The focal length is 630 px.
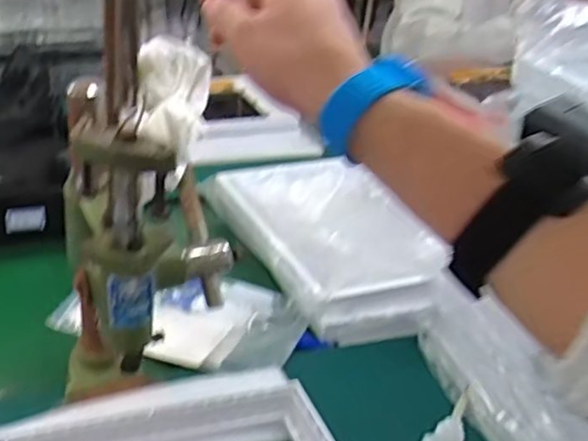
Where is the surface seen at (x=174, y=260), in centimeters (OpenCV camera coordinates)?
(-9.4, 3.2, 48.0)

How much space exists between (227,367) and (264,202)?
31.1cm

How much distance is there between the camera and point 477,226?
0.33m

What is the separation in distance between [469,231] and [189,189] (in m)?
0.24

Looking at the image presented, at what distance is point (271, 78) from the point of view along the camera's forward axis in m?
0.35

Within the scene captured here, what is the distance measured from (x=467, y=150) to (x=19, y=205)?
0.64m

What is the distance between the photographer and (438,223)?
0.34 metres

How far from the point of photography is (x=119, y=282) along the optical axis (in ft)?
1.41

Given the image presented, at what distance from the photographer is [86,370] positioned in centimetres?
58.4

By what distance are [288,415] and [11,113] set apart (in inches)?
23.86

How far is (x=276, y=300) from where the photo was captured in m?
0.76

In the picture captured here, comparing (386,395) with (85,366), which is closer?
(85,366)

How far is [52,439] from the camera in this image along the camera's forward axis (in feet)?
1.58

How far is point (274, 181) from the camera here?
945mm

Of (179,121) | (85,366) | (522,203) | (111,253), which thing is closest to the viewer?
(522,203)

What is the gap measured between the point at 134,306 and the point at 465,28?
101.9 centimetres

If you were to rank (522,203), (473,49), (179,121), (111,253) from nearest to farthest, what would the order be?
(522,203)
(111,253)
(179,121)
(473,49)

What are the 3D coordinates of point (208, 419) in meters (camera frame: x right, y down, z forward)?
(-0.076, 0.174, 0.543)

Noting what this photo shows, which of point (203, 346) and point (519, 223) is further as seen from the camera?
point (203, 346)

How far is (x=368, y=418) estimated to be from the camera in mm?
667

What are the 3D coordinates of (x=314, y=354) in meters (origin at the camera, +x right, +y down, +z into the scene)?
(0.018, 0.150, 0.724)

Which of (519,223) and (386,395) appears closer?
(519,223)

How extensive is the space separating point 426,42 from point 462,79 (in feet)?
0.53
